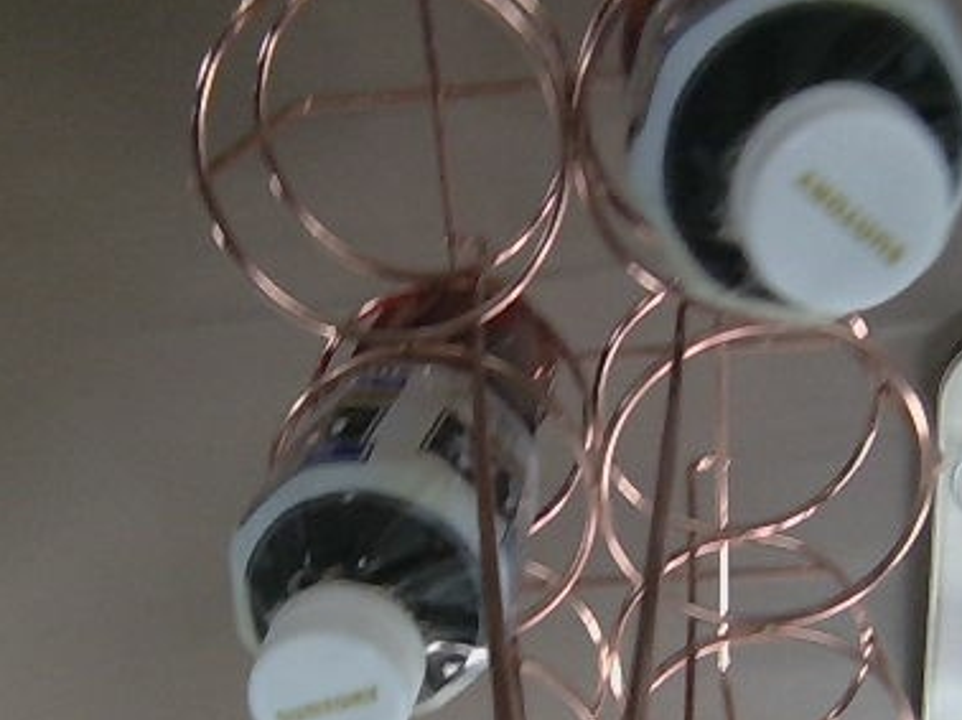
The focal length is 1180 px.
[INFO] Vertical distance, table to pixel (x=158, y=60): 0.000 m.
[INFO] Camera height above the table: 0.457 m.
